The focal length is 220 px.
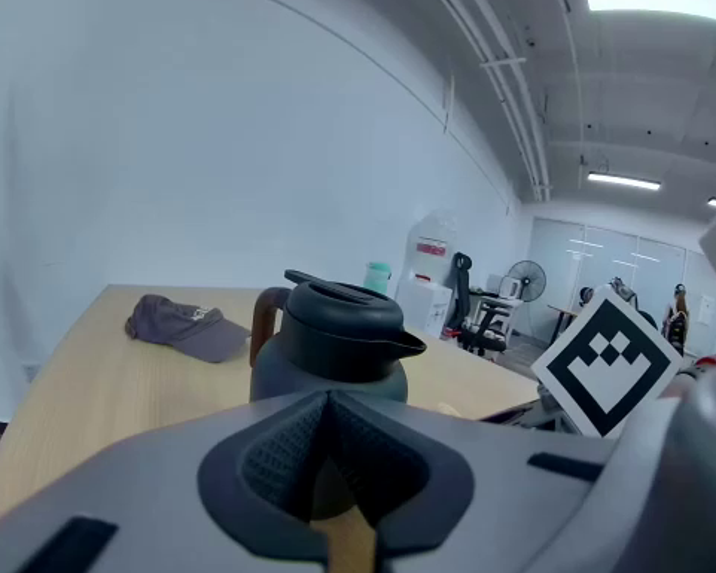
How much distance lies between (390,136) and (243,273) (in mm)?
1169

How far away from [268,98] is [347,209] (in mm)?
647

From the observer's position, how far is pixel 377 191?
4.168 ft

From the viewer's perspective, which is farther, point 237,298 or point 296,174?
point 296,174

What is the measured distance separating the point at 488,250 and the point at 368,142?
2.461 meters

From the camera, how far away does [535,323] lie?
4048mm

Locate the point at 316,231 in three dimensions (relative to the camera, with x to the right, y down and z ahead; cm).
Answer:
(-19.9, -26.9, 106.1)

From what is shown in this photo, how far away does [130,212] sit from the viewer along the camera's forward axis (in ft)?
1.710

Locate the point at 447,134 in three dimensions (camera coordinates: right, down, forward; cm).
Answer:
(78.8, -126.9, 166.4)

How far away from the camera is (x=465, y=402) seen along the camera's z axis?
41.9 cm

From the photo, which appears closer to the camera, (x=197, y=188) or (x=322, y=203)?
(x=197, y=188)

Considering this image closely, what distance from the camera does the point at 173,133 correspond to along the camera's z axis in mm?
542

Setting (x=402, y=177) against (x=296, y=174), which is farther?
(x=402, y=177)

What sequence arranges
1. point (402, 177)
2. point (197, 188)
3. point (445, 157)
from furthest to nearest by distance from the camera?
point (445, 157)
point (402, 177)
point (197, 188)

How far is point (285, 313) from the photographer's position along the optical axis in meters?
0.164

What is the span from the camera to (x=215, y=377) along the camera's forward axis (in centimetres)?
33.2

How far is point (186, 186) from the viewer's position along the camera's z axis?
2.084 feet

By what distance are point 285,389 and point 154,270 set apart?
0.848 m

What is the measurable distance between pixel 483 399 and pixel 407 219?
4.233 feet

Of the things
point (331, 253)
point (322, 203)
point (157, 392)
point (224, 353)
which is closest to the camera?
point (157, 392)

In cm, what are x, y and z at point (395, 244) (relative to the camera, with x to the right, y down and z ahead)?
(25.1, -27.7, 149.6)

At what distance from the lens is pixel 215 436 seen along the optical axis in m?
0.058

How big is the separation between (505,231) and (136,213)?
13.865 feet
